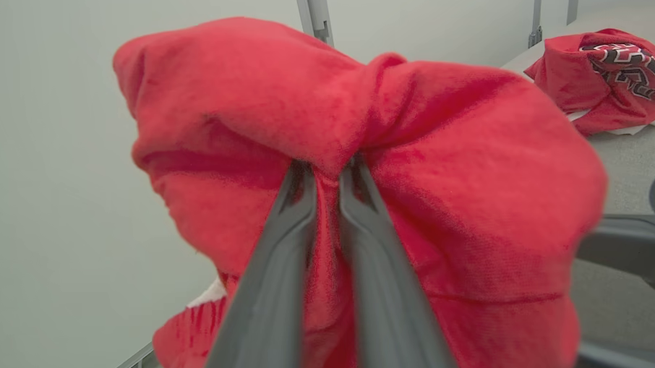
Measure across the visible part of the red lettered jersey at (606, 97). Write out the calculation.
Real size ≈ 12.2 cm
Opposite edges: (596, 32), (612, 133)
Size in the image = √((612 − 596)² + (133 − 32)²) = 102 px
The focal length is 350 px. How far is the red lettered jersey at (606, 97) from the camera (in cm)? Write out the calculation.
Distance from the camera = focal length × real size ÷ size in the image = 350 × 12.2 ÷ 102 = 41.9 cm
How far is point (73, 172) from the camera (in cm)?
49.5
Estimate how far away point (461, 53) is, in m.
1.14
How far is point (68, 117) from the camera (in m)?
0.48
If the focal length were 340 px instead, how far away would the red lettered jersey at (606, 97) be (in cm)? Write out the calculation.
Distance from the camera = focal length × real size ÷ size in the image = 340 × 12.2 ÷ 102 = 40.7 cm
